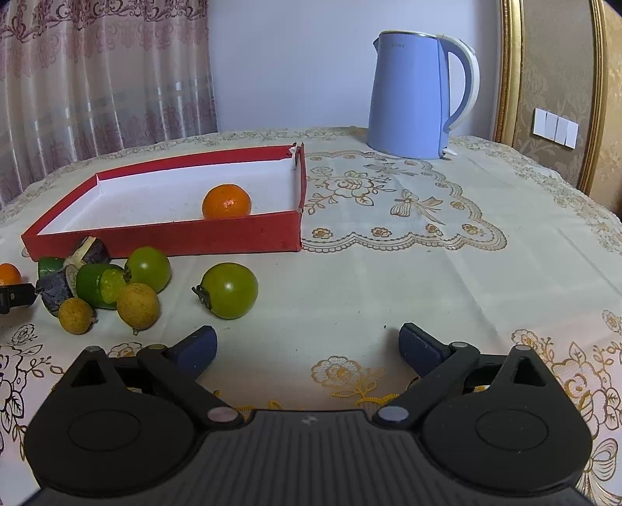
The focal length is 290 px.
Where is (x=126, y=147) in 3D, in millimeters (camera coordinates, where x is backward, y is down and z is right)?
(-883, -420, -686)

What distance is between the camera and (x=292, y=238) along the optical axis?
0.217 metres

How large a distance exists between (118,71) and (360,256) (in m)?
1.130

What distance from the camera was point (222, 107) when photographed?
1.212m

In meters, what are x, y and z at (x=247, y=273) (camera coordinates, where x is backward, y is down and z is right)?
(-0.166, 0.009, -0.035)

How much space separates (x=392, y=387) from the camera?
0.127 m

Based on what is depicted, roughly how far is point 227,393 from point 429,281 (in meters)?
0.151

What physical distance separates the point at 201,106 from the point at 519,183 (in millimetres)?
1344

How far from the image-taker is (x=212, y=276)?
0.159 m

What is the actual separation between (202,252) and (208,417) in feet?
0.593

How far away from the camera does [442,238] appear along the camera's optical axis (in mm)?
242

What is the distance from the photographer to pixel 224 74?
1110mm

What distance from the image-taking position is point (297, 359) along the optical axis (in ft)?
0.475

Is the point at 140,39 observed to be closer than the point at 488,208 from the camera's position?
No

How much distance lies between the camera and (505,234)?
0.814 feet

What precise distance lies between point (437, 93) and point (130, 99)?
1051 mm

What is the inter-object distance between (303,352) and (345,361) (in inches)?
0.89

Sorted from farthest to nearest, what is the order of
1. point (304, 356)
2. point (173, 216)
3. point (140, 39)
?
point (140, 39), point (173, 216), point (304, 356)

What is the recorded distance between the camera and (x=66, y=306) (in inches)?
5.52

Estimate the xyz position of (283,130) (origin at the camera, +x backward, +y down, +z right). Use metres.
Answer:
(-0.624, -0.296, -0.057)

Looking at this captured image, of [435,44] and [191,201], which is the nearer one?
[191,201]

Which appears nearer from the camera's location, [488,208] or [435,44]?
[488,208]

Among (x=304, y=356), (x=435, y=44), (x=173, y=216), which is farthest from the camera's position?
(x=435, y=44)
